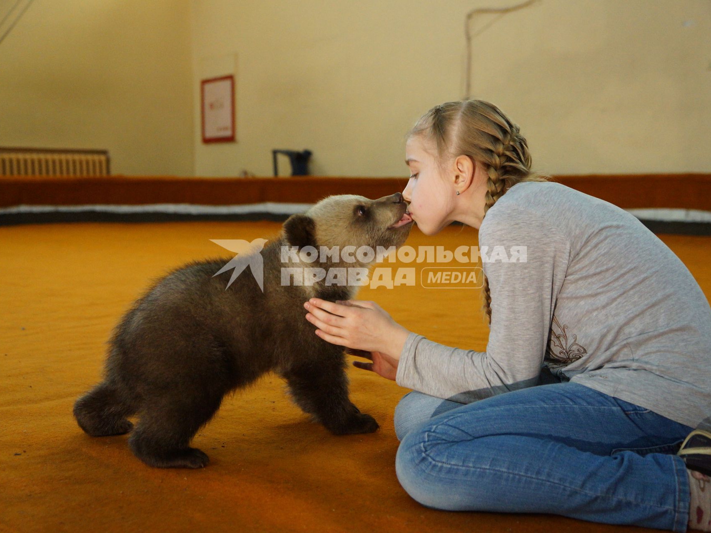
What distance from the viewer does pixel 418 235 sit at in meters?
10.1

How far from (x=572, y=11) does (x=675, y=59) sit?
1.78 m

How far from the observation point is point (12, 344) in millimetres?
3639

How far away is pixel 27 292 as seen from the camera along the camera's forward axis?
17.5ft

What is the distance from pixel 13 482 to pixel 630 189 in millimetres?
8730

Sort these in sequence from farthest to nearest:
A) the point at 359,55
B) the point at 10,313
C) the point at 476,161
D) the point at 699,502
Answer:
the point at 359,55, the point at 10,313, the point at 476,161, the point at 699,502

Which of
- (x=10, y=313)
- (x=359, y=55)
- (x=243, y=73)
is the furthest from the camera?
(x=243, y=73)

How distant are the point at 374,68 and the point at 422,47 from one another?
122 cm

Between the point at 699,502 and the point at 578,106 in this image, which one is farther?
the point at 578,106

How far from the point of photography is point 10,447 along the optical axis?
2.24m

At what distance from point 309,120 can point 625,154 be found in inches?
277

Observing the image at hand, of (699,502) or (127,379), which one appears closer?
(699,502)

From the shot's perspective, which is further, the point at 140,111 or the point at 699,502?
the point at 140,111

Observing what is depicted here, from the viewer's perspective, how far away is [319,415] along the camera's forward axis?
2.44m

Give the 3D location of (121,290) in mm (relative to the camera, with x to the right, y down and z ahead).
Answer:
(-2024, 204, 5549)

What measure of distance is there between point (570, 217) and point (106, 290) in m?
4.65

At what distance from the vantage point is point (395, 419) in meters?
2.33

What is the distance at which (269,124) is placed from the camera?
15.0m

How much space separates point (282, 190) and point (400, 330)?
1012cm

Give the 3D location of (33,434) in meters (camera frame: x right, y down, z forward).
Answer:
(-1.17, 0.62, 2.35)

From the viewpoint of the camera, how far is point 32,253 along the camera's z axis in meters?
7.89

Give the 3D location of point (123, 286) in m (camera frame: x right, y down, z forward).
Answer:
(-2.07, 0.18, 5.73)

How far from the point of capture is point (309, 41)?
13966 millimetres
